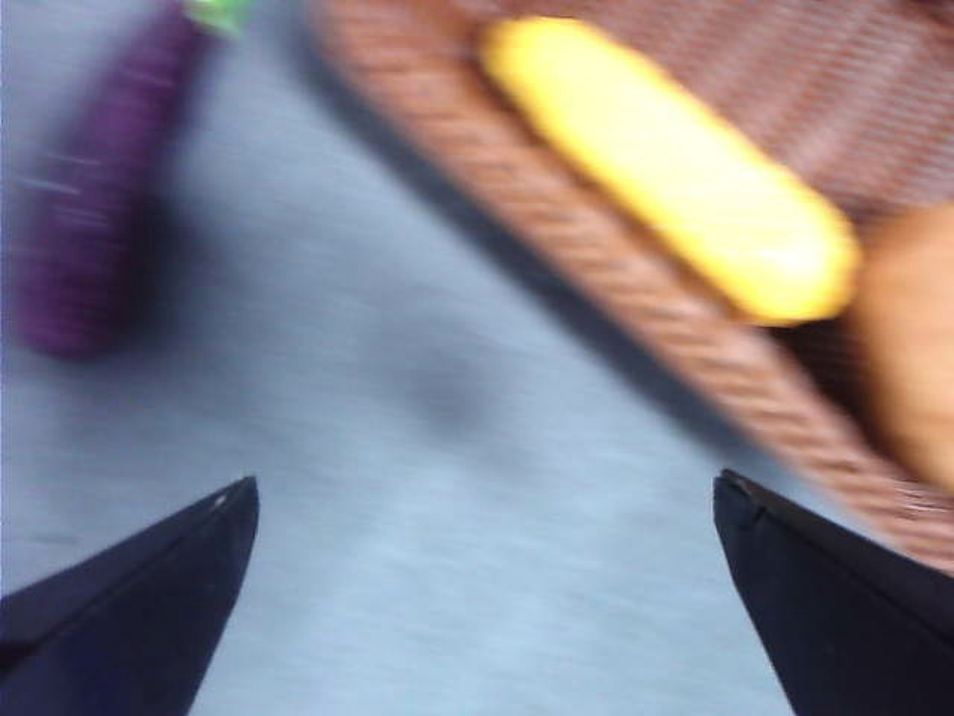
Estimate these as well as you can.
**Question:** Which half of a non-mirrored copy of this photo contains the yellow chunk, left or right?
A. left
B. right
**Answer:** B

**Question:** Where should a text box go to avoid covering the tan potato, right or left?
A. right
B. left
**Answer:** B

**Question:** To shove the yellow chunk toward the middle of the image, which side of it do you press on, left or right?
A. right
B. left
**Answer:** A

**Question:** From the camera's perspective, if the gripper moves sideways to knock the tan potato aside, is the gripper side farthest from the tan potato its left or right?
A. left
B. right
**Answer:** A

